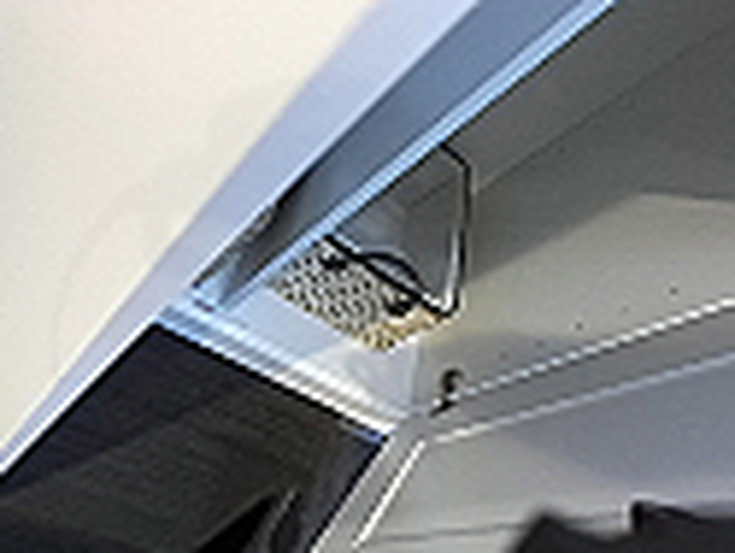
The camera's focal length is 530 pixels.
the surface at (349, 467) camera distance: 93.3 centimeters.
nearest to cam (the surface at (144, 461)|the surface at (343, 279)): The surface at (144, 461).
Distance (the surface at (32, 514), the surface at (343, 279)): 50.8 centimeters.
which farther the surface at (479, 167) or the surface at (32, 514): The surface at (479, 167).
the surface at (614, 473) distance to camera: 54.1 centimeters.
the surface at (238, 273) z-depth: 78.8 centimeters.
